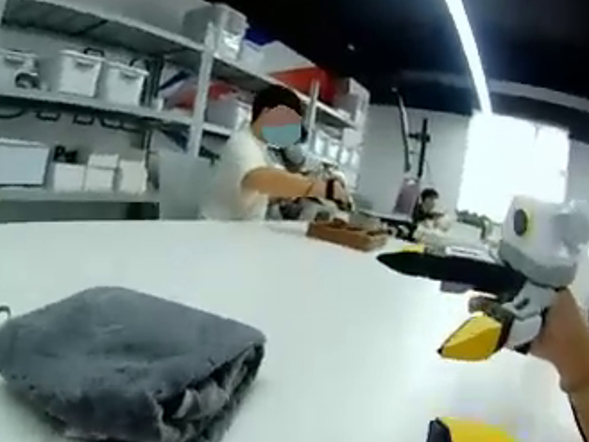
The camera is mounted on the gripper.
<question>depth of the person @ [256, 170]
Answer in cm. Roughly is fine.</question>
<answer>Looks like 156cm.</answer>
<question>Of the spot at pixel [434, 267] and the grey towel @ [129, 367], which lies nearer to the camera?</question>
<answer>The grey towel @ [129, 367] is the nearer one.</answer>
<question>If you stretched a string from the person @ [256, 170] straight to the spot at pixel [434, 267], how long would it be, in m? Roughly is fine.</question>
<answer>roughly 1.27m</answer>
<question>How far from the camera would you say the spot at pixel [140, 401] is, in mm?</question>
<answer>Roughly 183mm.</answer>
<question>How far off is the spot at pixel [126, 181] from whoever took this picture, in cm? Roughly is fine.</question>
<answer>The camera is 248cm from the spot at pixel [126, 181].</answer>
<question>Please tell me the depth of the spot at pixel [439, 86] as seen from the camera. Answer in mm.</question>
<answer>The camera is 5379mm from the spot at pixel [439, 86].</answer>
